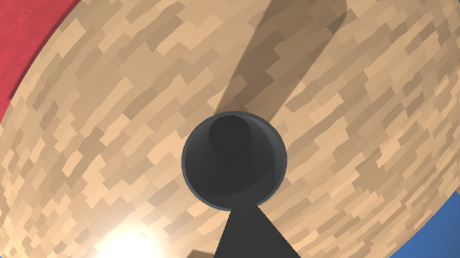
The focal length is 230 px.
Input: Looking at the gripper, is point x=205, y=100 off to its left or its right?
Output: Left.
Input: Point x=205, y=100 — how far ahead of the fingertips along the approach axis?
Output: That'd be 18.2 cm.
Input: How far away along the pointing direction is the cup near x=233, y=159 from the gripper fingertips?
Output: Still 16.8 cm.
